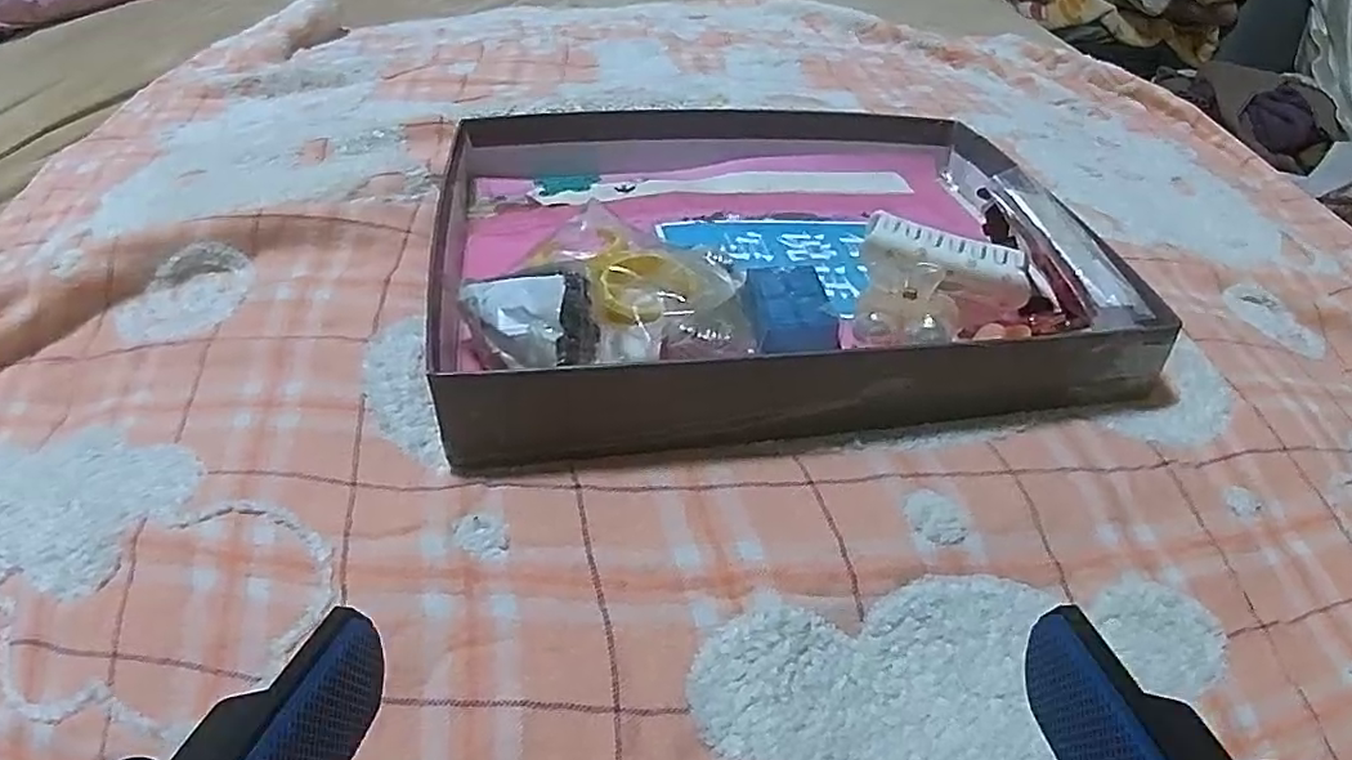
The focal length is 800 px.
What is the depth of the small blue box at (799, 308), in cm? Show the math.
True size ~ 3.1 cm
Edge pixels: (748, 312), (829, 307)
Size in pixels = sqrt((829 - 748)**2 + (312 - 307)**2) = 81 px
Distance = focal length * true size / size in pixels = 800 * 3.1 / 81 = 30.6 cm
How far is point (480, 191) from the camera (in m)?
0.405
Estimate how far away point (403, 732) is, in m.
0.184
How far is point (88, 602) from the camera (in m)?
0.190
